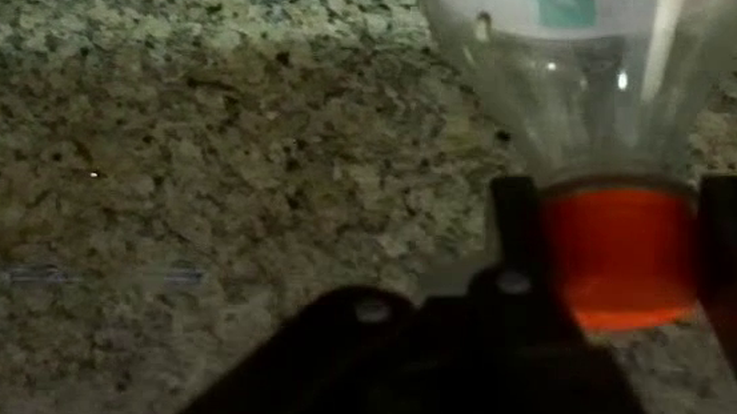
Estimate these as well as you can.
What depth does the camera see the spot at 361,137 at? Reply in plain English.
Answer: The spot at 361,137 lies at roughly 50.9 centimetres from the camera.
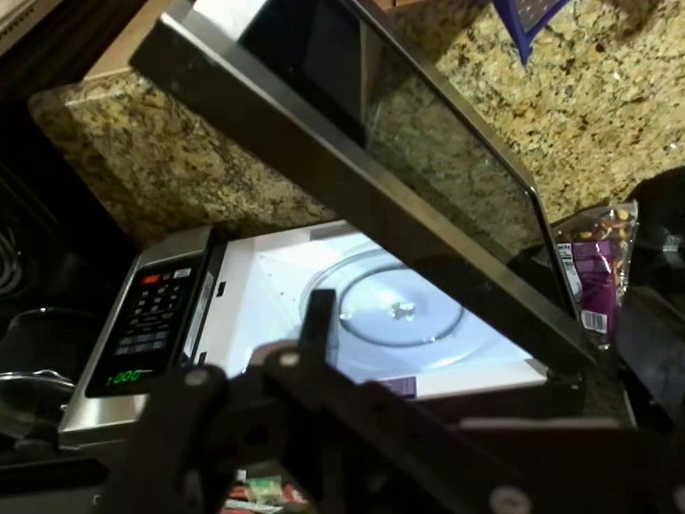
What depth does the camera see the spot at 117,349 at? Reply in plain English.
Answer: The spot at 117,349 lies at roughly 57.5 centimetres from the camera.
